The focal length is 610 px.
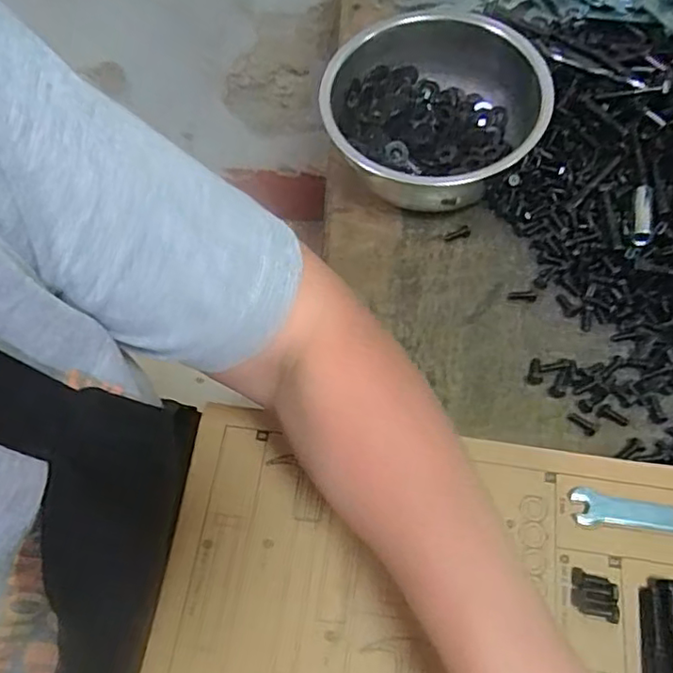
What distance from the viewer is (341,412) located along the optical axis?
10.43 inches

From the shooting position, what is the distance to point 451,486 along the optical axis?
0.258 meters

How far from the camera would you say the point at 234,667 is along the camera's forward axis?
1.038 ft

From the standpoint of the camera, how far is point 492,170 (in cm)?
41.3

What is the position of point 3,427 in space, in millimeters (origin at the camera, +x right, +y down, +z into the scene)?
(-110, 30, 198)

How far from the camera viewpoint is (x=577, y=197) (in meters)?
0.456

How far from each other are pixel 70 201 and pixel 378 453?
153 mm

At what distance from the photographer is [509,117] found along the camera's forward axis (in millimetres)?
494

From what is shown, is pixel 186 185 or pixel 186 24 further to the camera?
pixel 186 24

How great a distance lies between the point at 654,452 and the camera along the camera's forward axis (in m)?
0.389

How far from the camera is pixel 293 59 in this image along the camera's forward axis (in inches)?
34.88

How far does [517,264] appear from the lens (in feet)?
1.504

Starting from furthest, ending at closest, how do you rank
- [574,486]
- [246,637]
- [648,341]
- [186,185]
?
[648,341], [574,486], [246,637], [186,185]

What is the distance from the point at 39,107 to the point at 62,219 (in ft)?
0.112

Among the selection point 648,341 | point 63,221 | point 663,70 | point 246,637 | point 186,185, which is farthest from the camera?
point 663,70

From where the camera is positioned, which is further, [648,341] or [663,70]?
[663,70]

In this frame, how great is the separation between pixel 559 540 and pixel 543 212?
0.242 m

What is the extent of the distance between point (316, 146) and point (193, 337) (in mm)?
819

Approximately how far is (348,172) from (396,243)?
0.222ft

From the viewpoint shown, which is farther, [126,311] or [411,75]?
[411,75]

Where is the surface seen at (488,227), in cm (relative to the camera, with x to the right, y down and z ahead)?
(11.7, -8.2, 47.6)

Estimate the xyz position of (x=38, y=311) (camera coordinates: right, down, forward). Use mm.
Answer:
(-100, -8, 206)

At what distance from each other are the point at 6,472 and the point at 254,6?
77.8 centimetres
